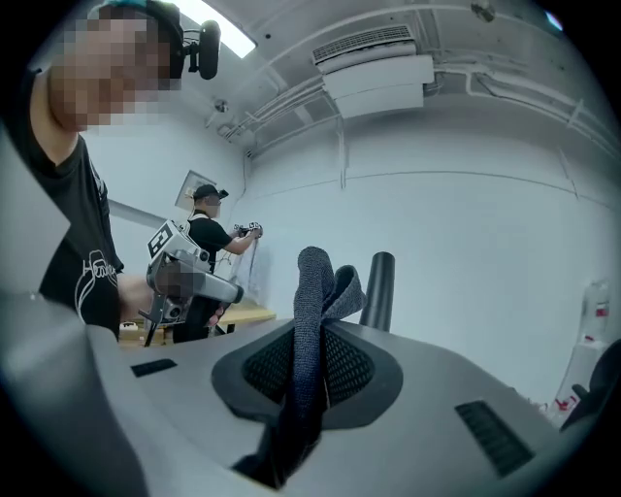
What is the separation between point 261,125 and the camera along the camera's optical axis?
174.3 cm

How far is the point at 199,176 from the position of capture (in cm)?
173.6

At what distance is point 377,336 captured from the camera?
7.4 cm

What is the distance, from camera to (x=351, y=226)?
1.218 metres

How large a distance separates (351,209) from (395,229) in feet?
1.370

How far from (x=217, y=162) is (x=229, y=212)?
0.831 m

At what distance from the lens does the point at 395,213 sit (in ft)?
3.421

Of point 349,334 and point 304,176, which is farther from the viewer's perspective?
point 304,176

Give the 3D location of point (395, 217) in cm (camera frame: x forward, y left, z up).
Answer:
(103.6, -67.3, 23.2)

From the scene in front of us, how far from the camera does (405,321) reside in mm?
821

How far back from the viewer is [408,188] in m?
1.018

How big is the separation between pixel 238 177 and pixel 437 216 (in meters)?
2.751

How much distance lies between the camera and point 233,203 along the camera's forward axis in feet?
7.356

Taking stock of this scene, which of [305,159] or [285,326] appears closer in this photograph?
[285,326]

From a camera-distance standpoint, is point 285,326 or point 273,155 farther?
point 273,155

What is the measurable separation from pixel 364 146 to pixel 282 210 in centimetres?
117.3

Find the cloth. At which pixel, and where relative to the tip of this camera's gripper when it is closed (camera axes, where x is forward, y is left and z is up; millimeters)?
[312, 292], offset (-7, -10, 22)

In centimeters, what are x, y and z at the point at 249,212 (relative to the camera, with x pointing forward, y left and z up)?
(209.4, 88.8, 53.7)
